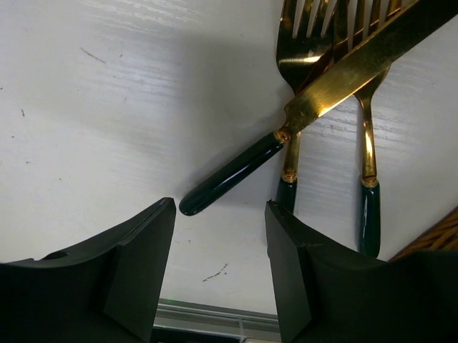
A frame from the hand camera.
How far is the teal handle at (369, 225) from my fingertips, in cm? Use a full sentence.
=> The teal handle at (369, 225) is located 10.3 cm from the end effector's fingertips.
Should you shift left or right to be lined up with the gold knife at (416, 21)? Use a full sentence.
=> Relative to the gripper, the gold knife at (416, 21) is on the right.
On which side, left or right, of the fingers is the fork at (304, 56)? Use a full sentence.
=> The lateral correction needed for the fork at (304, 56) is to the right.
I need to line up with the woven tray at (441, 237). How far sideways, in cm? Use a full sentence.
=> To be in line with the woven tray at (441, 237), the fingertips should slide 14.4 cm to the right.
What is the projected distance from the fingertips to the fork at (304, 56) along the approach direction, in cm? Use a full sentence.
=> The axial distance from the jaws to the fork at (304, 56) is 3.2 cm.
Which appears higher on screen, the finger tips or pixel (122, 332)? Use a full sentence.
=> In the frame, the finger tips appear higher than pixel (122, 332).
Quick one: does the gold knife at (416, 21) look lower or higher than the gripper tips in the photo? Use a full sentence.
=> The gold knife at (416, 21) is higher in the photo.
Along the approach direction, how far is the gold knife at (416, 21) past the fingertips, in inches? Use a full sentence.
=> Along the gripper's pointing direction, the gold knife at (416, 21) lies ahead of the fingertips by 1.2 in.
